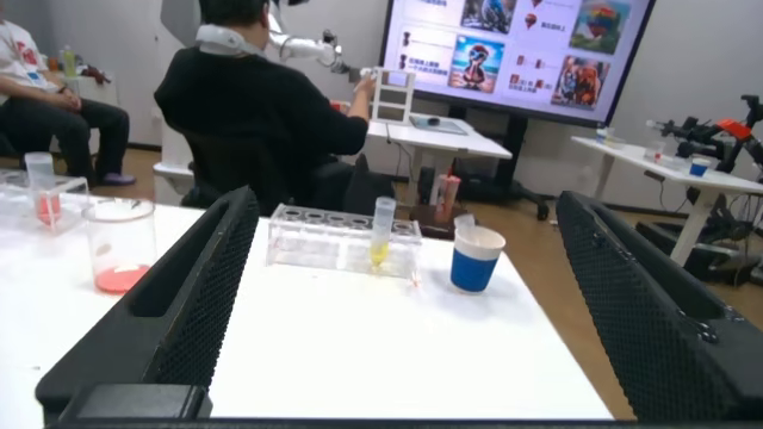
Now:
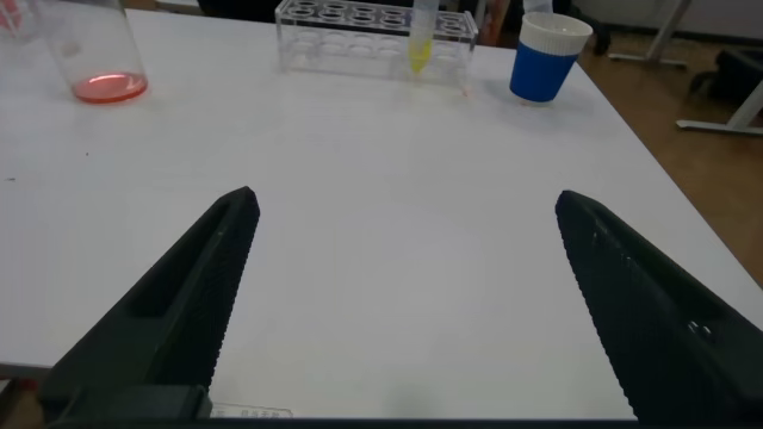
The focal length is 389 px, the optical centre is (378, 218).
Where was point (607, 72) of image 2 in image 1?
[547, 237]
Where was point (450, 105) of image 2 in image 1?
[402, 294]
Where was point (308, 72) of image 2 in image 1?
[289, 263]
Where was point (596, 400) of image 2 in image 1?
out of view
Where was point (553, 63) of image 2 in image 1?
[480, 266]
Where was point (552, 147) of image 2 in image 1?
[483, 332]
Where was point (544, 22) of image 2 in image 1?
[470, 235]
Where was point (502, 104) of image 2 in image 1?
[444, 292]
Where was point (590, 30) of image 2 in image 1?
[503, 243]
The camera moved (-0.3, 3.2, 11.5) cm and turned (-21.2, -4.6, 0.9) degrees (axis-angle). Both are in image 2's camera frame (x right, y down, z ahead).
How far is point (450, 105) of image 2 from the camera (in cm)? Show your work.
In image 1: (402, 294)
Lens distortion: small
Corrected for the turn = (402, 294) rotated by (21.2, 4.6, -0.9) degrees = (434, 148)
Disparity in y = 148 − 105 = 43 px
Pixels from centre = 148 − 218 = -70 px
Depth = (focal length × move down − pixels from centre × move ahead) / disparity = (389 × 3.2 − (-70) × 11.5) / 43 = (1244.8 − (-805)) / 43 = 2049.8 / 43 = 47.7 cm
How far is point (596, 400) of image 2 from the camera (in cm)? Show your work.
In image 1: out of view, so can't triangulate
Depth by eye ≈ 22.5 cm
